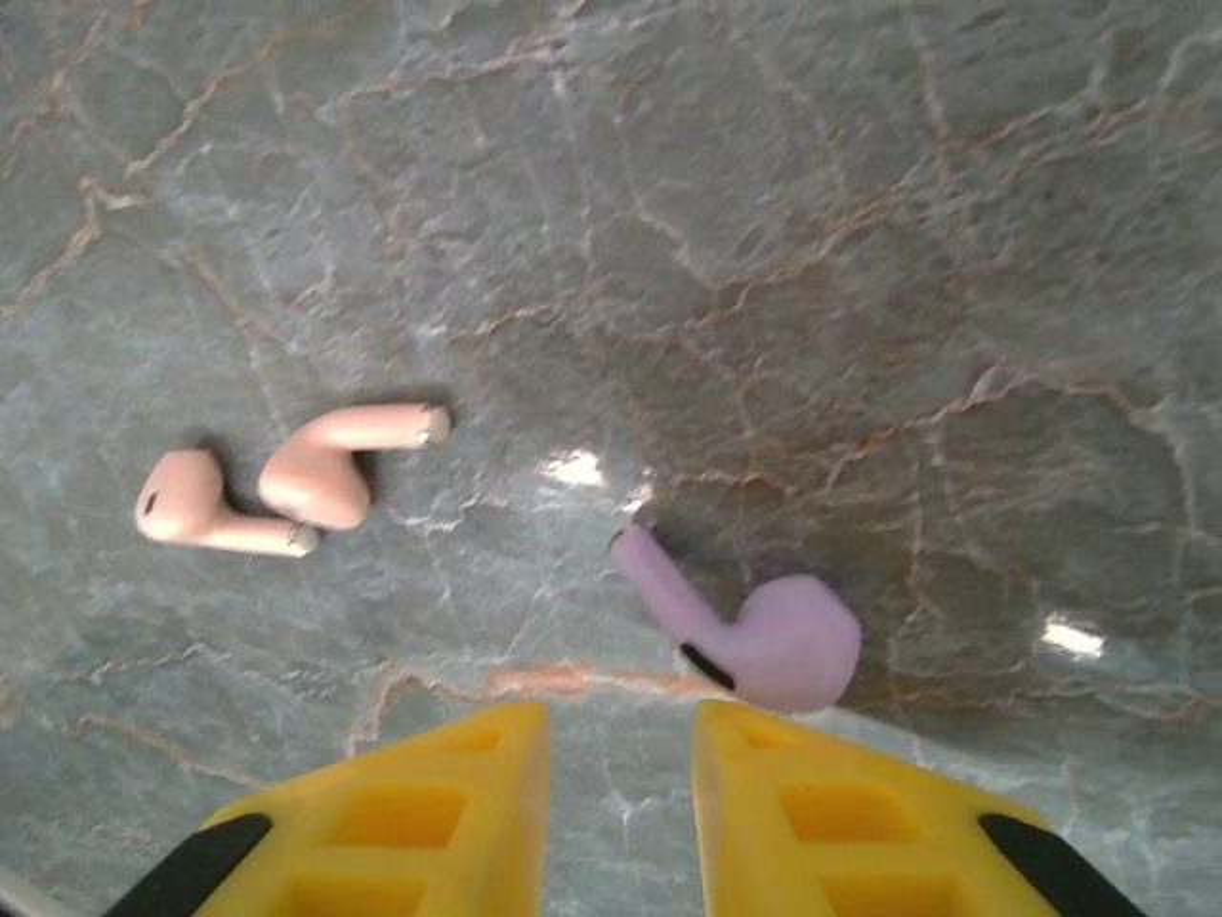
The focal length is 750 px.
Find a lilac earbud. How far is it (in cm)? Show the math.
Pixel: (787, 658)
Edges: (643, 599), (855, 661)
Size in pixels = √((855 − 643)² + (661 − 599)²) = 221 px
Real size ≈ 2.7 cm
Depth = focal length × real size ÷ size in pixels = 750 × 2.7 ÷ 221 = 9.2 cm
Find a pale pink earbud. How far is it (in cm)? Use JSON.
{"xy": [312, 482], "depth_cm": 11.0}
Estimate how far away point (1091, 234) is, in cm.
6.9
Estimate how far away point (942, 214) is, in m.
0.073
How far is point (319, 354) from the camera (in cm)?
11.3
